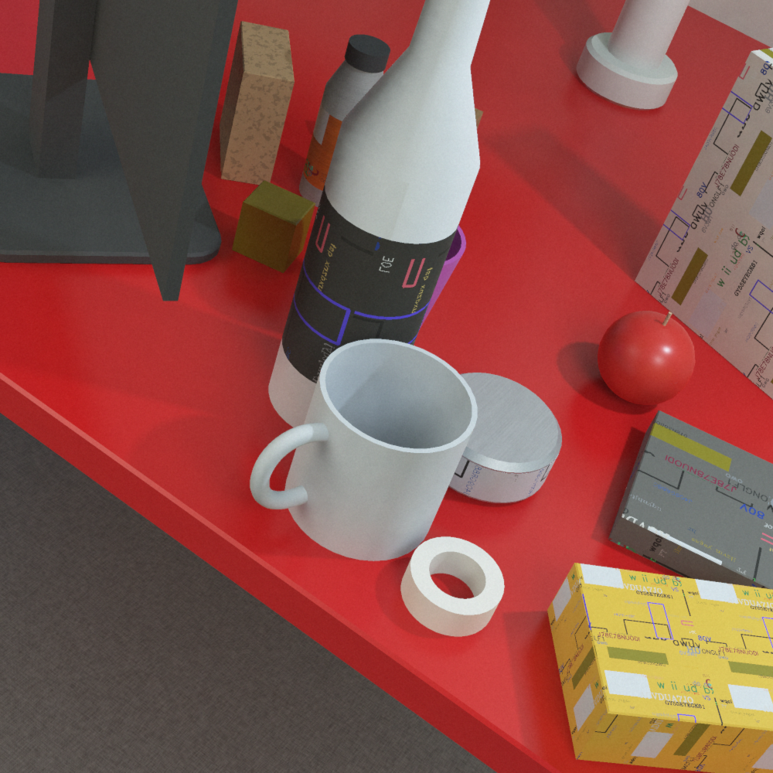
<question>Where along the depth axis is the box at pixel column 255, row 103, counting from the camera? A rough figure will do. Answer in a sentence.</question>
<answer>The estimated depth of the box at pixel column 255, row 103 from the camera is 34 inches.</answer>
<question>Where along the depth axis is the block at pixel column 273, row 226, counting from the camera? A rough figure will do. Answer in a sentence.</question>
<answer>The estimated depth of the block at pixel column 273, row 226 from the camera is 32 inches.</answer>
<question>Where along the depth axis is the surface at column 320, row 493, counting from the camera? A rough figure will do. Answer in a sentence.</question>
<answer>The estimated depth of the surface at column 320, row 493 from the camera is 25 inches.</answer>
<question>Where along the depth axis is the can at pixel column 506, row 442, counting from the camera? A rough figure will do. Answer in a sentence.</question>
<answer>The estimated depth of the can at pixel column 506, row 442 from the camera is 28 inches.</answer>
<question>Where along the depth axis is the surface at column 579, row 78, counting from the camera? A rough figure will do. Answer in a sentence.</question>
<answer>The estimated depth of the surface at column 579, row 78 from the camera is 47 inches.</answer>
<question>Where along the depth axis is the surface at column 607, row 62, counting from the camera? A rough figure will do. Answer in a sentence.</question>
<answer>The estimated depth of the surface at column 607, row 62 from the camera is 46 inches.</answer>
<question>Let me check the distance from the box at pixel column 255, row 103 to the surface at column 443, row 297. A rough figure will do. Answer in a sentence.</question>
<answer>The surface at column 443, row 297 lies at a distance from the box at pixel column 255, row 103 of about 8 inches.</answer>
